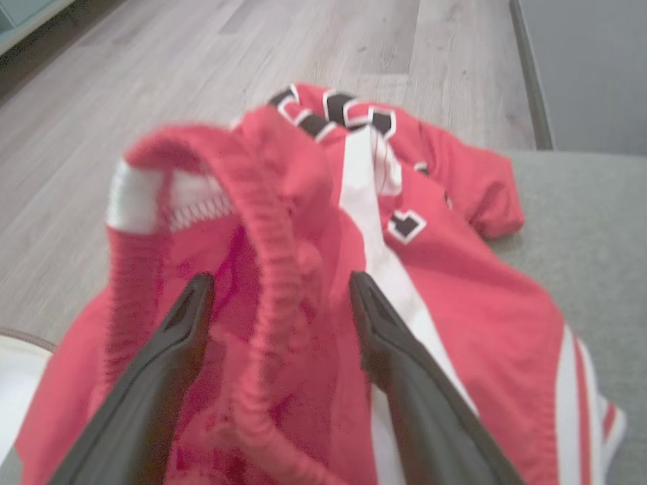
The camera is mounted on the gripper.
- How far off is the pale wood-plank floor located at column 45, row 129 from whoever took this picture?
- Roughly 104.5 cm.
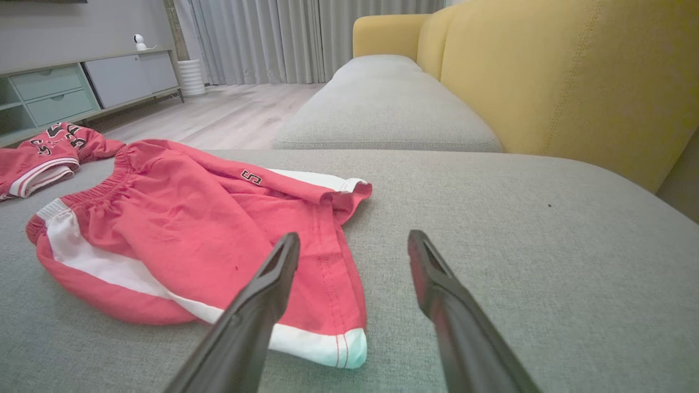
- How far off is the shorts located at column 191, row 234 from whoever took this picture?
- Roughly 23.1 cm.
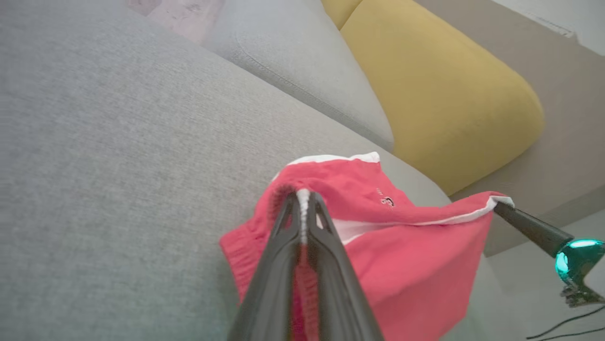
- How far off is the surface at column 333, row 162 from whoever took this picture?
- Roughly 25.6 cm.
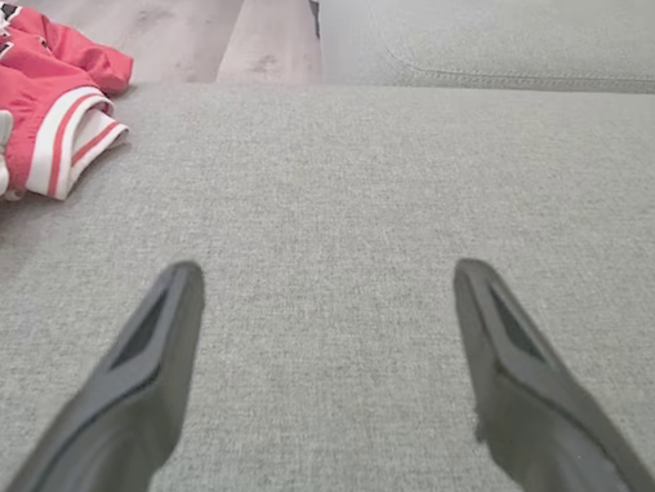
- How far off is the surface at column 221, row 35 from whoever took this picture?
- Roughly 182.2 cm.
